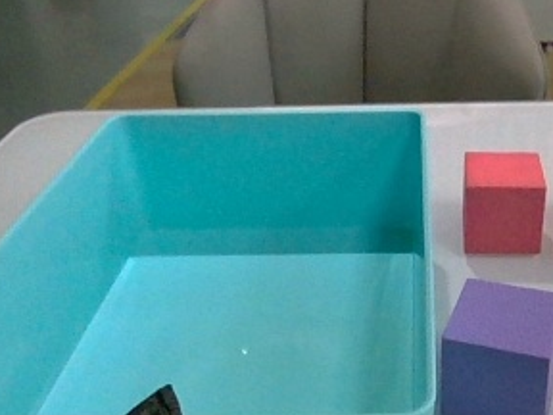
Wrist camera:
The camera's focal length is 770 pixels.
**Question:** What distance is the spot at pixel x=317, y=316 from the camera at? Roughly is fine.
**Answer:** The distance from the camera to the spot at pixel x=317, y=316 is 53 cm.

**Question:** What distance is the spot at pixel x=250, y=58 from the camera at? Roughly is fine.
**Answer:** The distance from the camera to the spot at pixel x=250, y=58 is 106 cm.

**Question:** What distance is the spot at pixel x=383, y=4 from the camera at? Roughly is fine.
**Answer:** The distance from the camera to the spot at pixel x=383, y=4 is 105 cm.

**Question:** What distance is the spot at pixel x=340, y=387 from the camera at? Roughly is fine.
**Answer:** The distance from the camera to the spot at pixel x=340, y=387 is 46 cm.

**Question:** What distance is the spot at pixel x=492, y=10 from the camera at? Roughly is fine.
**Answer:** The distance from the camera to the spot at pixel x=492, y=10 is 96 cm.

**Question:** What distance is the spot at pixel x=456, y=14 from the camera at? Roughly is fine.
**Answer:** The distance from the camera to the spot at pixel x=456, y=14 is 100 cm.

